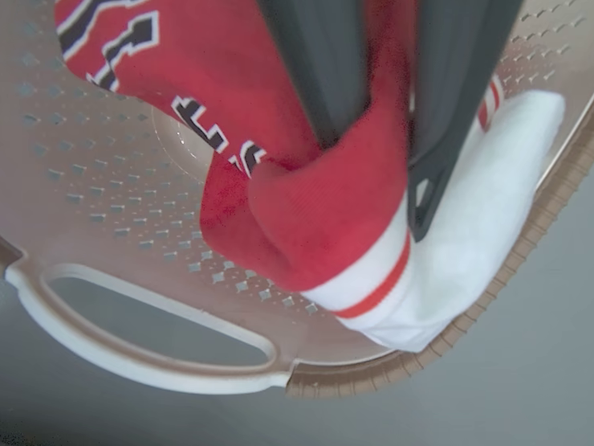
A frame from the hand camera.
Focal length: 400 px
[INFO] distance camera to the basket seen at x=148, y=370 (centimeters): 14.9
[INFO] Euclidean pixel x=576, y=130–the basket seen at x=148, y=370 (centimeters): 18.2
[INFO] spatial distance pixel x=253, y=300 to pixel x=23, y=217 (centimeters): 9.6
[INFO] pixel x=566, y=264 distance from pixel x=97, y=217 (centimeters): 32.3
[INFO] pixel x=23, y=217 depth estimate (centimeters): 18.0
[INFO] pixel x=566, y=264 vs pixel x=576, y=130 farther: pixel x=566, y=264
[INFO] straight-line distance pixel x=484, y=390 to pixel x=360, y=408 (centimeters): 11.7
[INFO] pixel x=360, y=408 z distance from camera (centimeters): 34.3
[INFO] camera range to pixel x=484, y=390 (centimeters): 32.3
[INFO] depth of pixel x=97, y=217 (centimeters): 20.4
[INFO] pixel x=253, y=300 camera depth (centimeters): 19.7
